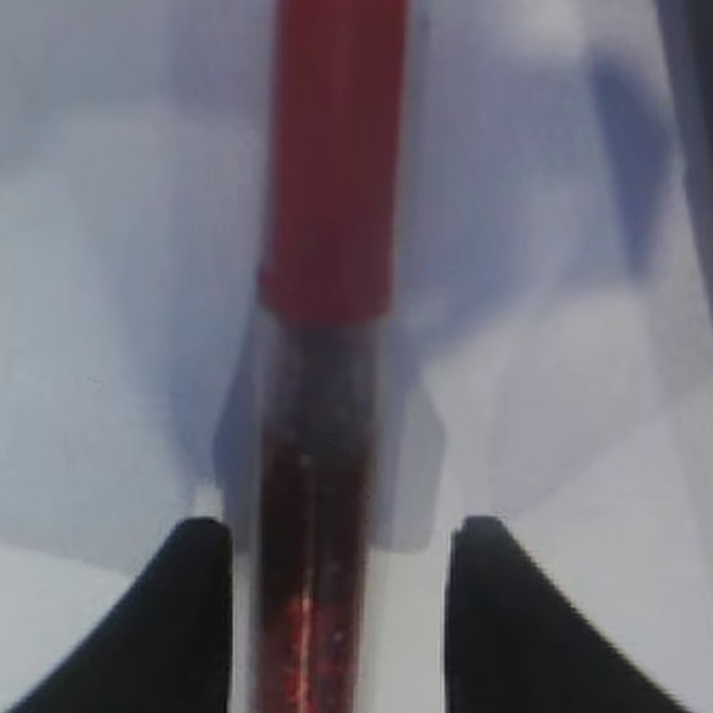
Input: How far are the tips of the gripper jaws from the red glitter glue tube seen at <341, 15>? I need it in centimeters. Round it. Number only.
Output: 7
